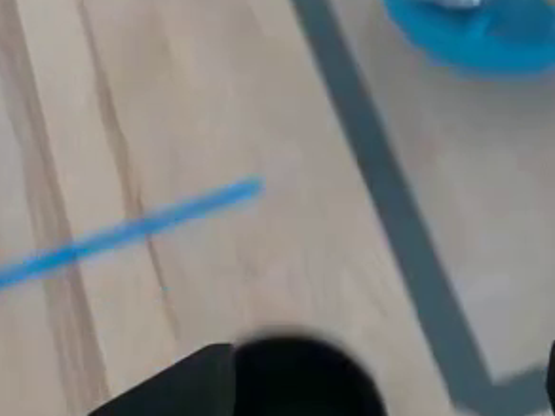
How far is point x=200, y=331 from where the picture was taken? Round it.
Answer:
37 cm
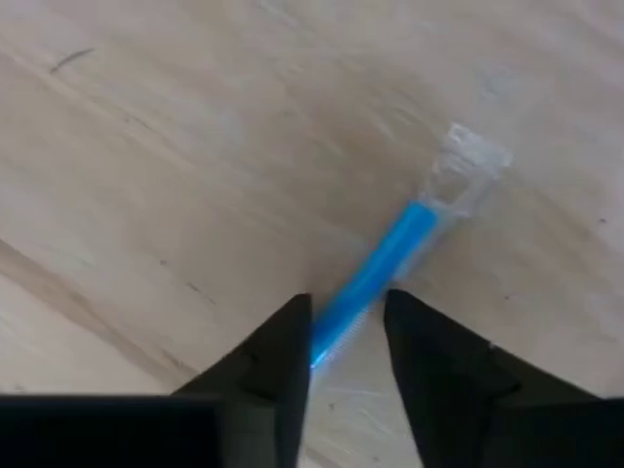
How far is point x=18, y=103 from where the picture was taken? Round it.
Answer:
9 cm
